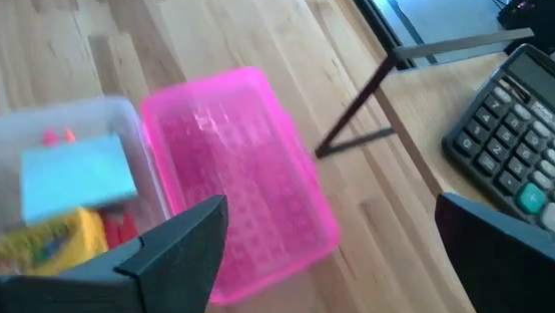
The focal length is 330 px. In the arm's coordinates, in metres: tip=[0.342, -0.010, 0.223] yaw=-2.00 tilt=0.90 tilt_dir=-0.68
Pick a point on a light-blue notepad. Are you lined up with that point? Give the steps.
Light-blue notepad: pixel (75, 174)
Spot straight below the gripper: (242, 285)
Error right in the image ≈ -0.152 m
Error up in the image ≈ 0.077 m
Image right, in the arm's axes = (cos(yaw), sin(yaw)) = (cos(-2.00), sin(-2.00)) = (-0.416, -0.909)
Image up, in the arm's axes = (-sin(yaw), cos(yaw)) = (0.909, -0.416)
Move = error right * image right + error up * image up = -0.152 * (-0.416, -0.909) + 0.077 * (0.909, -0.416) = (0.133, 0.106) m
Goal = tip + move = (0.342, -0.010) + (0.133, 0.106) = (0.475, 0.096) m
Distance to move = sqrt(0.133^2 + 0.106^2) = 0.170 m
Lined up (within 0.02 m)? 0.170 >= 0.02, so no
